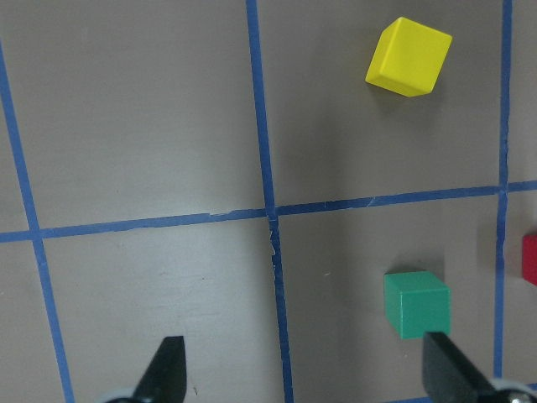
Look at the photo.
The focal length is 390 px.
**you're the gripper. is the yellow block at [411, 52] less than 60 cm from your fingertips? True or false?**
true

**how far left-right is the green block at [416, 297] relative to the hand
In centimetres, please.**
12.3 cm right

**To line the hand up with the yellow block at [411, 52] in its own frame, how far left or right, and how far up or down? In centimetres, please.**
10.4 cm right, then 16.4 cm up

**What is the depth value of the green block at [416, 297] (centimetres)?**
approx. 36.5 cm

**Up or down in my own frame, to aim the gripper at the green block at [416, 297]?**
down

